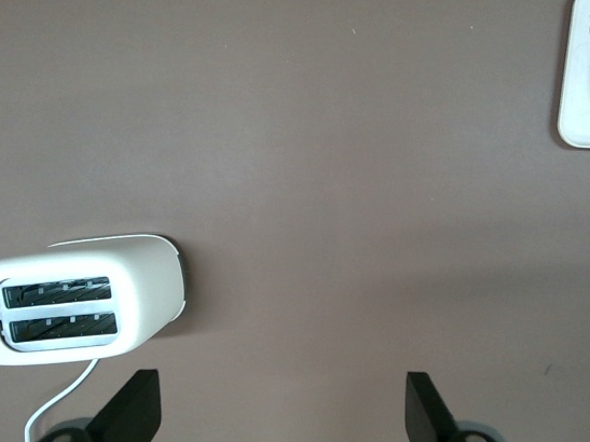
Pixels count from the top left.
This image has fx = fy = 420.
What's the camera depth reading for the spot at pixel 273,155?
0.611 meters from the camera.
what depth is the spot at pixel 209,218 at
It's about 0.623 meters away.
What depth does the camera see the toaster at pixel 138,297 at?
The depth is 0.479 meters.
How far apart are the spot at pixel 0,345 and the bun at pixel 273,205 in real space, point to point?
The camera can't see the bun from here.
